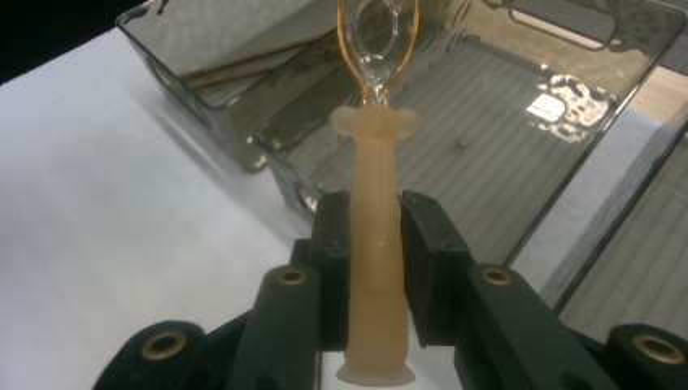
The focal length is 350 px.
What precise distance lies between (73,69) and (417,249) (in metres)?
0.459

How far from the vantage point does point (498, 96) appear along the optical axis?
1.016 ft

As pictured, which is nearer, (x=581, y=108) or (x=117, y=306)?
(x=117, y=306)

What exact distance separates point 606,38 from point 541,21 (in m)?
0.052

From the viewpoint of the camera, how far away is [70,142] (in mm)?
325

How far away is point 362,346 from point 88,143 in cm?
35.0

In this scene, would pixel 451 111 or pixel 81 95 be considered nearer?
pixel 451 111

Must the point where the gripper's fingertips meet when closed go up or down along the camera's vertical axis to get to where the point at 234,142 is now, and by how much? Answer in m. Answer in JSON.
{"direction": "up", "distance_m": 0.044}

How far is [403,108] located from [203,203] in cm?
18.6

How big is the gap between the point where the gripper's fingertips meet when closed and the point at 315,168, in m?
0.175

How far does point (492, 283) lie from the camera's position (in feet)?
0.217

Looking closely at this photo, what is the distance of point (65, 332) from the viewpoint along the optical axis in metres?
0.233

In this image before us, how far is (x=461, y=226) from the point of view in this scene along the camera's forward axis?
248 millimetres

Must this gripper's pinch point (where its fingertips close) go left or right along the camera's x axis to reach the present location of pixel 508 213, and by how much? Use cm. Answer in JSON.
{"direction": "right", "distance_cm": 10.8}

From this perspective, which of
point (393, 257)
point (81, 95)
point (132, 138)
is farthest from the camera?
point (81, 95)

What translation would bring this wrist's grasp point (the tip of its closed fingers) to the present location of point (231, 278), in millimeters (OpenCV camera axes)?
(-86, 51, 131)

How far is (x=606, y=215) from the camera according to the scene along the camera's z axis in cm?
24.6

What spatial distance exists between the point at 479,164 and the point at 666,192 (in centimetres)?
12.9

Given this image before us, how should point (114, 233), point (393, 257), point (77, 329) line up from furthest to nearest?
point (114, 233), point (77, 329), point (393, 257)

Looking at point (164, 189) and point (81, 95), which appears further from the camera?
point (81, 95)

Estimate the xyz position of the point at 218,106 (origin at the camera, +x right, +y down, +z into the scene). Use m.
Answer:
(-0.080, -0.056, 0.224)

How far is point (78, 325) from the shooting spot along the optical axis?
23.5 cm

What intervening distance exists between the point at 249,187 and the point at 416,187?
13.1cm

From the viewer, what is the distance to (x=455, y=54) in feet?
1.127

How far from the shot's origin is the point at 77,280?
9.93 inches

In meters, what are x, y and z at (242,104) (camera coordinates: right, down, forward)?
(-0.066, -0.059, 0.230)

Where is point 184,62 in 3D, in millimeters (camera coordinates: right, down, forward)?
(-156, -130, 345)
